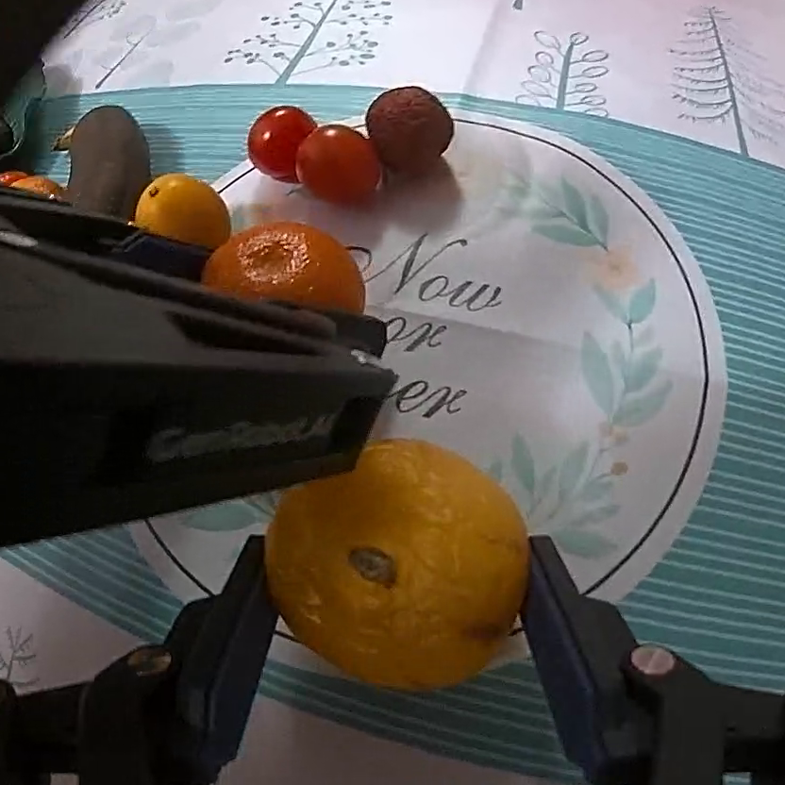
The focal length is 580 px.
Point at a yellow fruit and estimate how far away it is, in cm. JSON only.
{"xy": [393, 564], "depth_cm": 9.8}
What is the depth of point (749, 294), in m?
0.165
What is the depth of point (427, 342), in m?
0.170
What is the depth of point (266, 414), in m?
0.063
